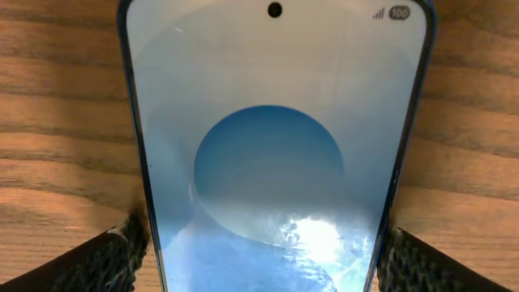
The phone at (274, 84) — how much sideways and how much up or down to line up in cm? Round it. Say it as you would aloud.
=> right zero centimetres; up six centimetres
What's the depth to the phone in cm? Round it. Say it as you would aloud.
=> seven centimetres
